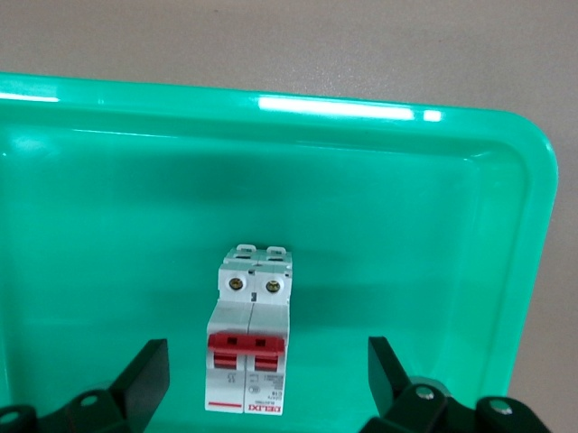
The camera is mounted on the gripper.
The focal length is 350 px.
From the camera's viewpoint, the farther of point (x=94, y=19) and the breaker located at (x=249, y=332) is point (x=94, y=19).
Along the camera's viewing axis, point (x=144, y=317) is 8.7 inches out.
distance from point (x=7, y=129) to the breaker located at (x=249, y=332) is roughly 6.8 inches
